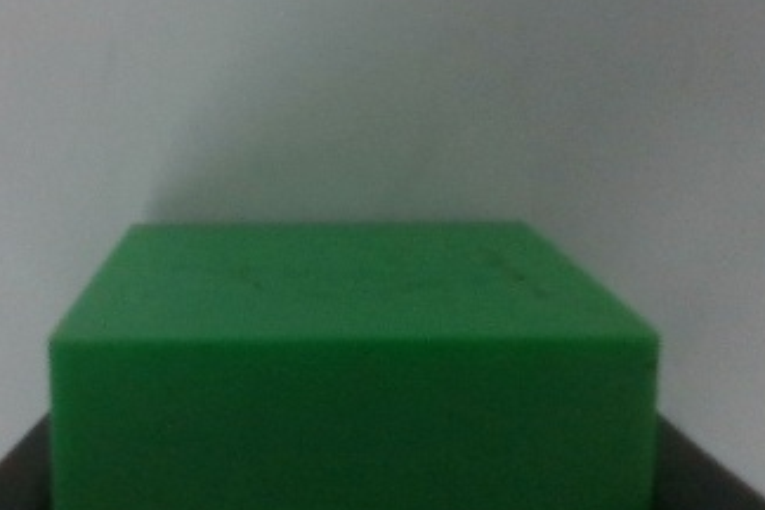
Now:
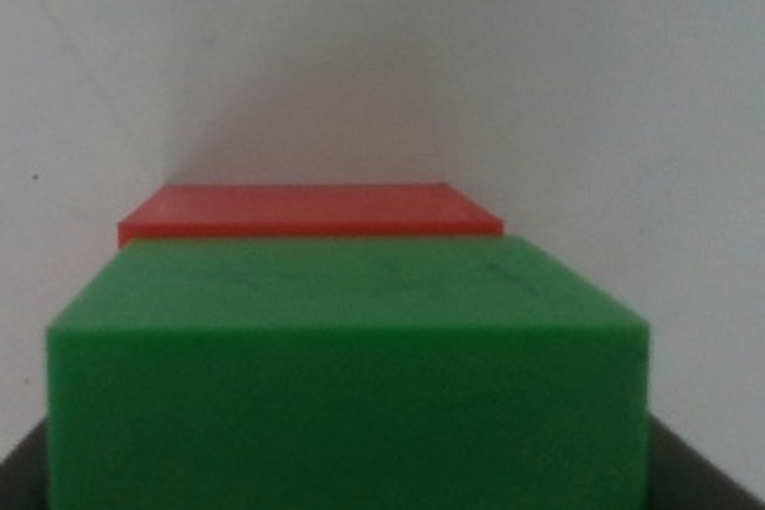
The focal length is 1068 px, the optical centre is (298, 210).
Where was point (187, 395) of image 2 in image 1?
moved
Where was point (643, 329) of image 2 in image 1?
moved
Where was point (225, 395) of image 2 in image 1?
moved
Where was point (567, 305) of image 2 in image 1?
on the gripper
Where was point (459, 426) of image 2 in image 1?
moved
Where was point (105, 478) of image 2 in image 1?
on the gripper
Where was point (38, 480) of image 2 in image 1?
on the gripper
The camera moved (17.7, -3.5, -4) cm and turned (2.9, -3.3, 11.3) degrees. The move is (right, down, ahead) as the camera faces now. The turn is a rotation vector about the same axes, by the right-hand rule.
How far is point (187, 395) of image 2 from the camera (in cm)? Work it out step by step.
Match in image 1: it moved, so can't triangulate
Depth by eye ≈ 9.1 cm
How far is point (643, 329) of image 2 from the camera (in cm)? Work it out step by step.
Match in image 1: it moved, so can't triangulate
Depth by eye ≈ 9.6 cm
